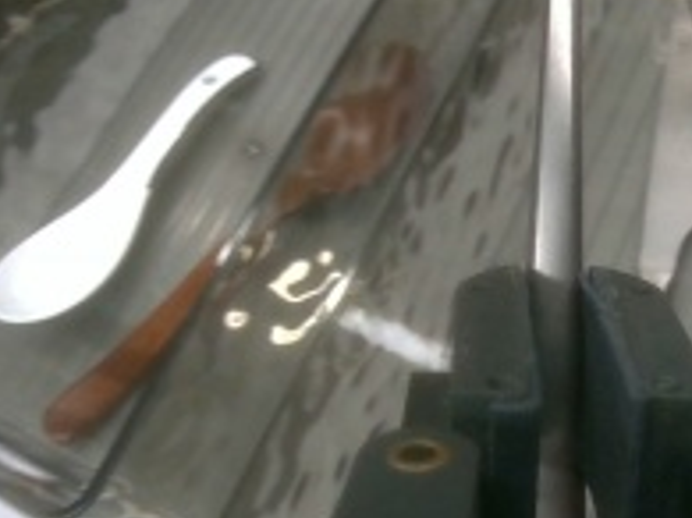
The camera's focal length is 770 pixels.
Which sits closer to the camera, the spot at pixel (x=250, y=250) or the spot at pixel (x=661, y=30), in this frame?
spot at pixel (x=250, y=250)
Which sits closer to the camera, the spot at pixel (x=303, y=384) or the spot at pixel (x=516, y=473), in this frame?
spot at pixel (x=516, y=473)
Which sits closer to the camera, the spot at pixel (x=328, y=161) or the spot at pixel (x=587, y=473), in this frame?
spot at pixel (x=587, y=473)
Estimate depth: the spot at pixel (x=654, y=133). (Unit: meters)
0.249
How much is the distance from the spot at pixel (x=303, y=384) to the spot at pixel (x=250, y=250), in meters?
0.057
